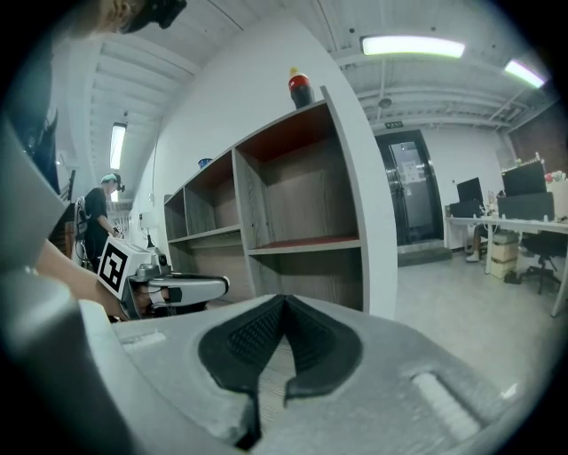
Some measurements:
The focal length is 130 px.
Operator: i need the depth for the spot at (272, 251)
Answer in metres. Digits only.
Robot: 0.278
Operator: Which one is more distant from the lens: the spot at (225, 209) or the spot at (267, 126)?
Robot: spot at (225, 209)
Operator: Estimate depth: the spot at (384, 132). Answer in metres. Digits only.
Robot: 2.053
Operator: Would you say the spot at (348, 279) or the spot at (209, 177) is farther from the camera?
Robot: spot at (209, 177)
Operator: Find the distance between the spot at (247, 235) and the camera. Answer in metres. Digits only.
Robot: 0.318
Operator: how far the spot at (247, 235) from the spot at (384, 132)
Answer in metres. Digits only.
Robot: 3.432
